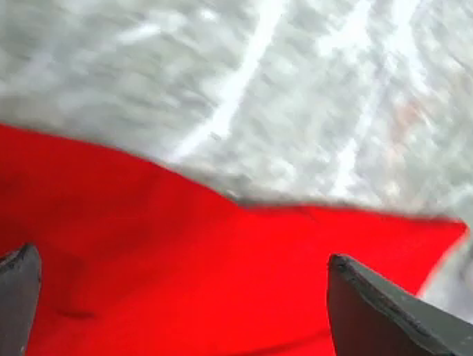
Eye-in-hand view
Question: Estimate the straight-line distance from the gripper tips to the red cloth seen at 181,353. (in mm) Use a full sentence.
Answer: The gap from the gripper tips to the red cloth seen at 181,353 is around 142 millimeters.

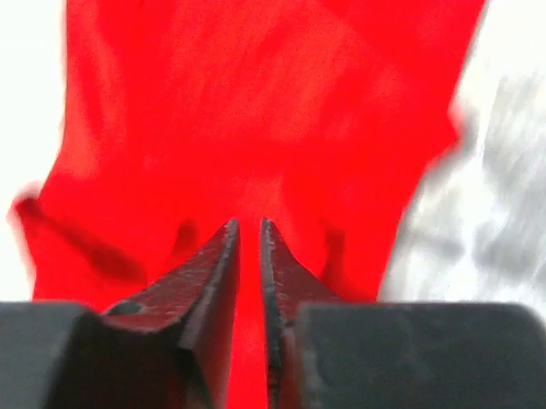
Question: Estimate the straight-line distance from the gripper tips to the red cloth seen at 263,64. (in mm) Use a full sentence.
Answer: The gap from the gripper tips to the red cloth seen at 263,64 is around 107 millimeters.

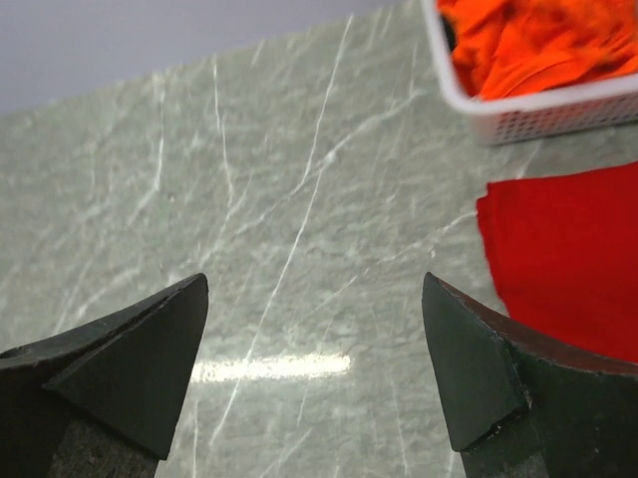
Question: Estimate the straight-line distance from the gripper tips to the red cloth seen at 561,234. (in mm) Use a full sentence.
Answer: The gap from the gripper tips to the red cloth seen at 561,234 is around 303 millimeters.

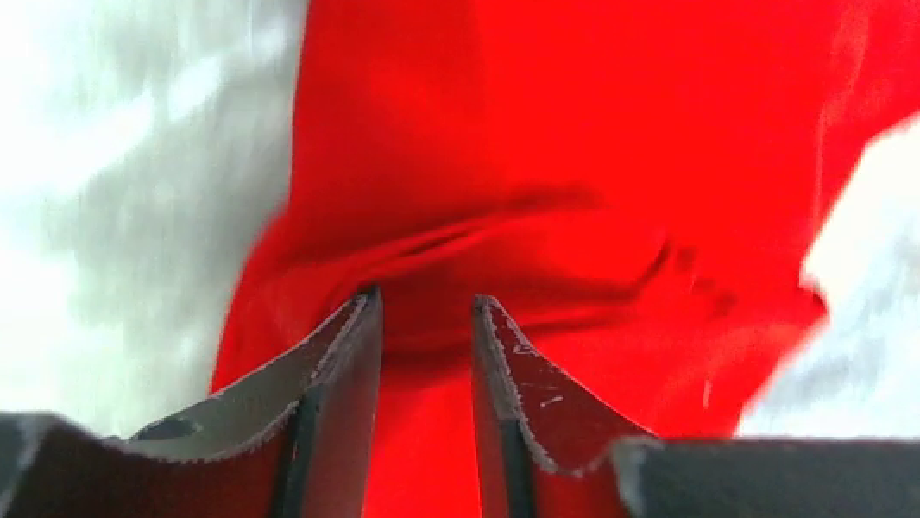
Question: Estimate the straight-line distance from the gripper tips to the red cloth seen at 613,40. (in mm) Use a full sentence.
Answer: The gap from the gripper tips to the red cloth seen at 613,40 is around 95 millimeters.

